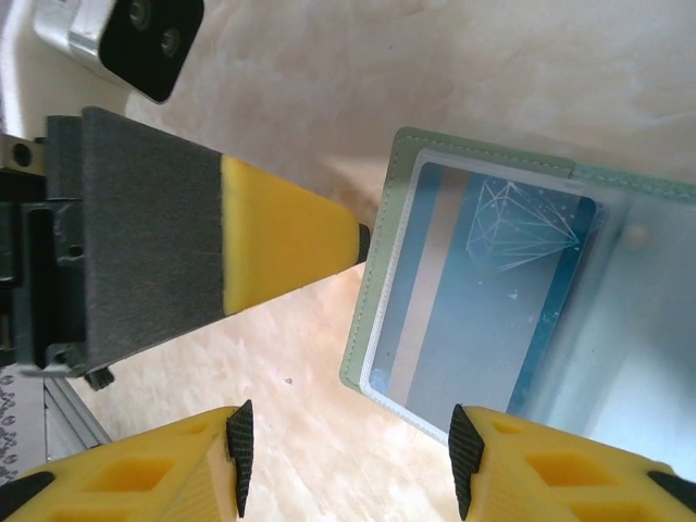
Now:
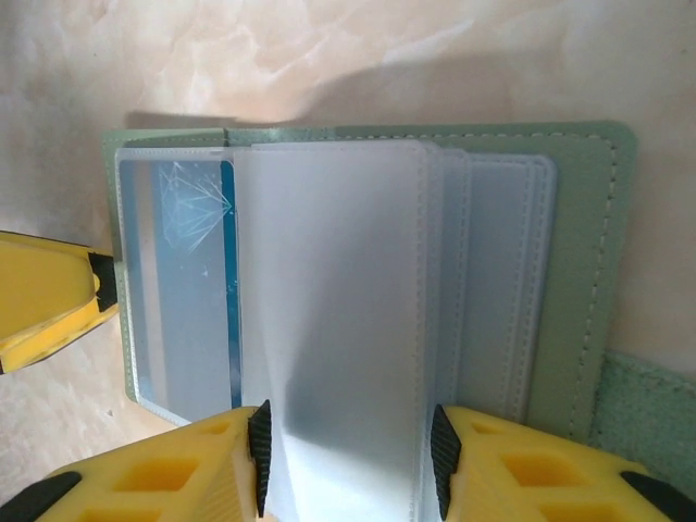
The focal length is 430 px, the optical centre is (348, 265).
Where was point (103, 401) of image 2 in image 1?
[283, 368]
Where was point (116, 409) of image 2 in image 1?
[299, 380]
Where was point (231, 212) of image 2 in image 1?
[576, 248]
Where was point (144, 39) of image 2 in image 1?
[468, 46]
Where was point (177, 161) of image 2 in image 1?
[513, 181]
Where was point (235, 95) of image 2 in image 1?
[586, 128]
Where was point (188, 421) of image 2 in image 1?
[432, 423]
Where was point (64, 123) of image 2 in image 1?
[322, 102]
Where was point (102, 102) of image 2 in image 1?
[385, 94]
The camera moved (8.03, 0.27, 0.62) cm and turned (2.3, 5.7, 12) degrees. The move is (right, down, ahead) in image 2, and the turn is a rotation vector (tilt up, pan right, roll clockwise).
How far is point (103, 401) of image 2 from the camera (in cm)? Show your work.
In image 1: (283, 368)
Lens distortion: small
Without the rotation = (283, 368) rotated by (-2.3, -5.7, -12) degrees = (263, 405)
Parallax in x = 263 - 103 = 160 px
Pixels from centre = 263 - 348 = -85 px
Depth = (focal length * move right - pixels from centre * move ahead) / parallax = (430 * 8.03 - (-85) * 0.62) / 160 = (3452.9 - (-52.7)) / 160 = 3505.6 / 160 = 21.9 cm
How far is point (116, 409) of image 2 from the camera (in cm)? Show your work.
In image 1: (299, 380)
Lens distortion: small
Without the rotation = (299, 380) rotated by (-2.3, -5.7, -12) degrees = (282, 413)
Parallax in x = 282 - 116 = 166 px
Pixels from centre = 282 - 348 = -66 px
Depth = (focal length * move right - pixels from centre * move ahead) / parallax = (430 * 8.03 - (-66) * 0.62) / 166 = (3452.9 - (-40.92)) / 166 = 3493.82 / 166 = 21.0 cm
